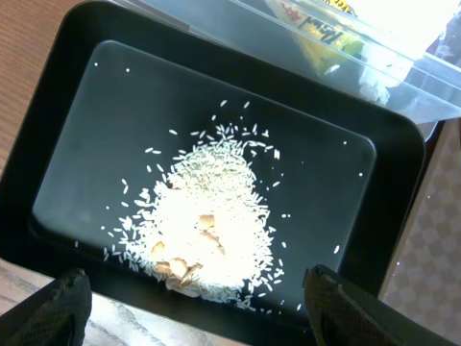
the shallow black tray measured width: 187 millimeters
the shallow black tray length: 270 millimeters
